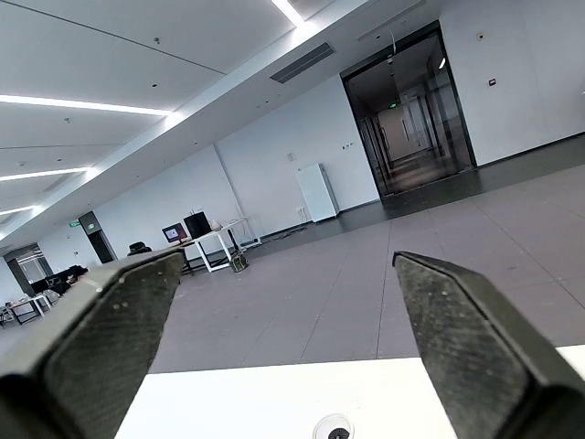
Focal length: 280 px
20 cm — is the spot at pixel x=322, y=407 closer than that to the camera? nope
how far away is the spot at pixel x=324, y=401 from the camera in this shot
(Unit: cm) 42.2 cm
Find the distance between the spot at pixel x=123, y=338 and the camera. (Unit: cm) 6.7 cm
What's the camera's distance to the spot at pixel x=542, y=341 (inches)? 2.0 in
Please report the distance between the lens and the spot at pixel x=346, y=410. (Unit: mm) 392 mm
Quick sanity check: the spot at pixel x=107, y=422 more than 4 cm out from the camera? yep
